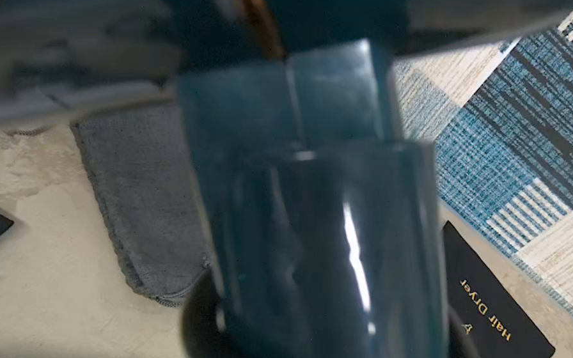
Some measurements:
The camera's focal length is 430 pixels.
Q: Are the camera and point (451, 144) separated by more than 39 cm? Return a boolean.
A: true
Q: Say the depth of point (109, 194). Answer in centimetres. Digits only.
A: 40.3
Q: distance camera point (93, 296)
Answer in centimetres. Digits only.
A: 35.5
Q: What is the depth value of point (518, 233) in centimetres? Digits only.
A: 60.7
Q: Please verify whether the lens is less than 30 cm from point (536, 264). Return a boolean.
A: false
Q: Give me the range from the camera to point (567, 269). Answer in centimetres. Digits only.
A: 58.7
